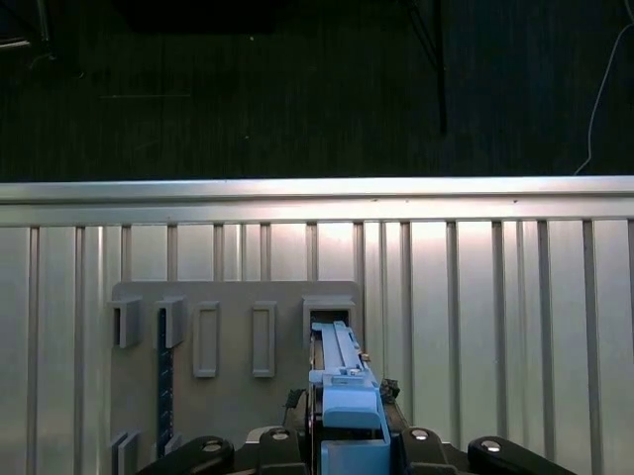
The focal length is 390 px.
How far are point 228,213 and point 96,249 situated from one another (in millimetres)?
116

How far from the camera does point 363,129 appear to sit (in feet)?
3.784

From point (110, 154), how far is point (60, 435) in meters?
1.001

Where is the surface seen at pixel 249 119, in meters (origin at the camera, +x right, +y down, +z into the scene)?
(-0.195, -0.363, 1.149)

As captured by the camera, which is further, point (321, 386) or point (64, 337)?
point (64, 337)

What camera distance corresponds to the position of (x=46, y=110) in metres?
1.147

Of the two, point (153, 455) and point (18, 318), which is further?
point (18, 318)

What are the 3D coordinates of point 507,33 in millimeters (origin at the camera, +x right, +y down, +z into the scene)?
(586, -641, 1185)

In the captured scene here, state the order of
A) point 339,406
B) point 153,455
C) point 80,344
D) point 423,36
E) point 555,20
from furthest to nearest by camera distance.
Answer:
point 555,20 → point 423,36 → point 80,344 → point 153,455 → point 339,406

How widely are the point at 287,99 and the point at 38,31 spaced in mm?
706

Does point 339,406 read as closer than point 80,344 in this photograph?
Yes

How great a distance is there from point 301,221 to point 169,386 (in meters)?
0.172

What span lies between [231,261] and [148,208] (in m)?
0.085

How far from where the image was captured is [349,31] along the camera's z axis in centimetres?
116.4

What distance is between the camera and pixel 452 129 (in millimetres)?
1162

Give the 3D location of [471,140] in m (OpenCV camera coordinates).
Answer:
(0.462, -0.307, 1.163)

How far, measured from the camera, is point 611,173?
117.2cm

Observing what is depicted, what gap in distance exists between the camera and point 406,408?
330 millimetres

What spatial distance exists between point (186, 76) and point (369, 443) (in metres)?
1.237

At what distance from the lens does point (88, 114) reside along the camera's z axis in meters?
1.148

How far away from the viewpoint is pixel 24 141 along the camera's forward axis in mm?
1143

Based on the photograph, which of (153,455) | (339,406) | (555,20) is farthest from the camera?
(555,20)

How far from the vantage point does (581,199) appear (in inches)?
13.30
